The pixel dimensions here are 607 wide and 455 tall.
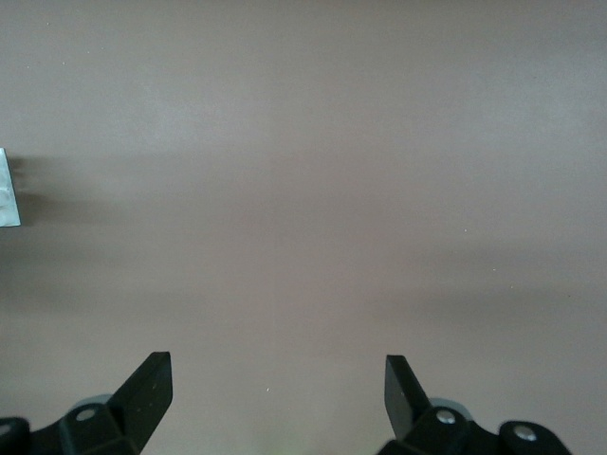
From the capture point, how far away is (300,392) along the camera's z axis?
0.639 metres

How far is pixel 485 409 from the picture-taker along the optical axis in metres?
0.623

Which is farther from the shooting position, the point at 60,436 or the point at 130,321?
the point at 130,321

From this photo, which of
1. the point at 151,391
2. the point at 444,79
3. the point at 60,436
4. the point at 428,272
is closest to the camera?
the point at 60,436

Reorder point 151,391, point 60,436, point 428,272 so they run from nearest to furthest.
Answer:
point 60,436 < point 151,391 < point 428,272

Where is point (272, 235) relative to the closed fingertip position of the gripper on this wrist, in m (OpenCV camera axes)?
(-0.043, -0.049, 0.428)

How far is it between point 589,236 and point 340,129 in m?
0.418

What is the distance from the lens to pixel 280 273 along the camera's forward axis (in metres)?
0.603

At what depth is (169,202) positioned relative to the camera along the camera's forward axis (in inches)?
23.34

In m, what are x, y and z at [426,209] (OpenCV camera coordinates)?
(0.187, -0.031, 0.570)

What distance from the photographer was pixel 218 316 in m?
0.623

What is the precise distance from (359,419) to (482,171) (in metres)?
0.465

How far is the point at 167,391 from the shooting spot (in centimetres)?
14.9

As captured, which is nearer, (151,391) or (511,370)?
(151,391)

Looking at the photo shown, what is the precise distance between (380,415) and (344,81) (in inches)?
21.96

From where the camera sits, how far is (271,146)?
567 millimetres

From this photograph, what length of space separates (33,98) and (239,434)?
66.5 cm

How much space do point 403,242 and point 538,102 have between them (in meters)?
0.282

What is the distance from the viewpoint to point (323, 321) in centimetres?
61.3

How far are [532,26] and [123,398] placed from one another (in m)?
0.649

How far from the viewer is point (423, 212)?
572mm

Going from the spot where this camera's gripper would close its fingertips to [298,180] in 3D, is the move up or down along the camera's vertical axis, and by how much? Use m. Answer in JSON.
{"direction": "up", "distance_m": 0.135}

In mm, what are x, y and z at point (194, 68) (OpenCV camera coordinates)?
(-168, -243, 553)

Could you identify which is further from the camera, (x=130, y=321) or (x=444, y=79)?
(x=130, y=321)

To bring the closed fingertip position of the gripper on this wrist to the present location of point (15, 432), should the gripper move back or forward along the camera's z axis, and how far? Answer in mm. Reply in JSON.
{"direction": "back", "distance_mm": 67}

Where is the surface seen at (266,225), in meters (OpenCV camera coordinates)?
(-0.064, -0.006, 0.590)

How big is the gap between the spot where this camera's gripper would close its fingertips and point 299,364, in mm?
497
